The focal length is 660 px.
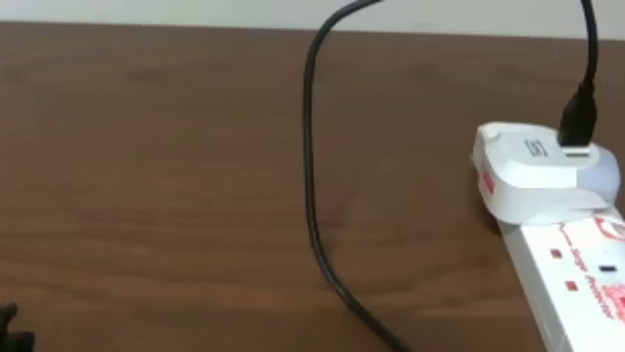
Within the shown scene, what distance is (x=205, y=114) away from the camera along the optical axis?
0.491 metres

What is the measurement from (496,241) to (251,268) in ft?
0.446

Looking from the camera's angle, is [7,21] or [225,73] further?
[7,21]

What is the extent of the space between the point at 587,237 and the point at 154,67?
37.3 cm

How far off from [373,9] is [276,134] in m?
0.205

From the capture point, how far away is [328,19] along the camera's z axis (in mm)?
599

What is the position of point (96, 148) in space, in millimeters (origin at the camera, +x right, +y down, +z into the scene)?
(-147, -19, 451)

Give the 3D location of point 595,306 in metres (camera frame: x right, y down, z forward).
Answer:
(0.125, 0.057, 0.290)

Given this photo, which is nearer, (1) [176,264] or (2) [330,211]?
(1) [176,264]

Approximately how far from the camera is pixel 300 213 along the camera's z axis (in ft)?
1.282

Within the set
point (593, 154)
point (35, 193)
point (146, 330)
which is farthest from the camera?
point (35, 193)

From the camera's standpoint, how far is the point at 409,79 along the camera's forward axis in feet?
1.754

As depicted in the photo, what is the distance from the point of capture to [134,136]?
463mm

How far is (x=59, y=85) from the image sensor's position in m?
0.525

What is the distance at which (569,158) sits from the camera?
0.343m

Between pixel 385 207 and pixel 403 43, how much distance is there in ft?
0.821

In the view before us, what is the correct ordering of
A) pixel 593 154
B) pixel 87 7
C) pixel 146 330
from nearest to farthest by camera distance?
pixel 146 330, pixel 593 154, pixel 87 7

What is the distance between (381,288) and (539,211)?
0.090 m

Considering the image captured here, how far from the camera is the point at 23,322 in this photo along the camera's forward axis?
0.323 meters

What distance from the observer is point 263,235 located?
0.375 m

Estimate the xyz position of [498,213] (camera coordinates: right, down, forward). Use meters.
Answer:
(0.100, 0.020, 0.352)

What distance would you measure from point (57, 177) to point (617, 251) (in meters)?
0.331

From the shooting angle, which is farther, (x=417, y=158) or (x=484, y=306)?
(x=417, y=158)
